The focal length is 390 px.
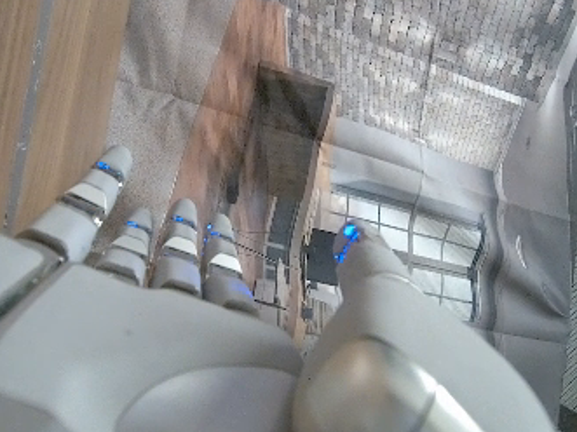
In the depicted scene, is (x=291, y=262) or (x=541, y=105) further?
(x=541, y=105)

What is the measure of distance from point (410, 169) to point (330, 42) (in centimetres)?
22.8

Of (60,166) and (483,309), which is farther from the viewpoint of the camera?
(483,309)

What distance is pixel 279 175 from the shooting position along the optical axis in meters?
0.587

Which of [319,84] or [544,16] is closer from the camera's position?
[319,84]

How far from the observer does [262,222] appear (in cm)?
58.3

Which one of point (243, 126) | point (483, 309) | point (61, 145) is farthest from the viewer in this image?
point (483, 309)

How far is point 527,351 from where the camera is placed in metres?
0.740

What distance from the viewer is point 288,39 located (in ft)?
1.898

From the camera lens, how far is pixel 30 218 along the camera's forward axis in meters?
0.284

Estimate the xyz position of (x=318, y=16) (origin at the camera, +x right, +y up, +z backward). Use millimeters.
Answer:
(43, 289, -596)

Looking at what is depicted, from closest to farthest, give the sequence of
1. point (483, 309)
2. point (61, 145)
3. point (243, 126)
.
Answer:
1. point (61, 145)
2. point (243, 126)
3. point (483, 309)

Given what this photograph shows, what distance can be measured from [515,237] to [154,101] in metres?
0.638

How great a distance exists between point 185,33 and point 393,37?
1.105ft

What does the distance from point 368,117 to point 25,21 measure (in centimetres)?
49.7

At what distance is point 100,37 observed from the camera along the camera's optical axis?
0.380 metres

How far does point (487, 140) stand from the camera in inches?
27.70

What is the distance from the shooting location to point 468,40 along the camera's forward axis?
0.687 m

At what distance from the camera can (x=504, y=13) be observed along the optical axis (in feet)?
2.329

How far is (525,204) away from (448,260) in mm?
176

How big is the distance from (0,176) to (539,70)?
2.754 ft

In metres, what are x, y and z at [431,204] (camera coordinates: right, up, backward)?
(0.229, 0.019, -0.658)

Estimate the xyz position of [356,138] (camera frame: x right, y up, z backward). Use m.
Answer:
(0.103, 0.114, -0.616)
